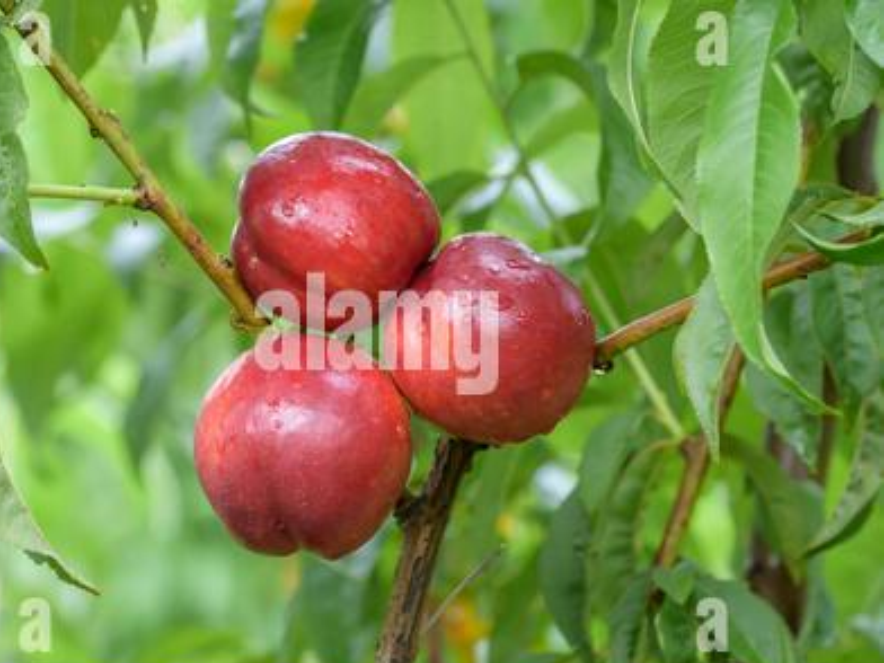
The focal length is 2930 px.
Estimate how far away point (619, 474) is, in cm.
106.8
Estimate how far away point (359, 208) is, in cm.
87.8
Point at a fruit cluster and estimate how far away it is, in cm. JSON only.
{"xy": [361, 409], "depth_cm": 85.6}
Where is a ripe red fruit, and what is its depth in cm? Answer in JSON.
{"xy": [303, 449], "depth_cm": 85.1}
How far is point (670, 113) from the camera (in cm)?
81.8
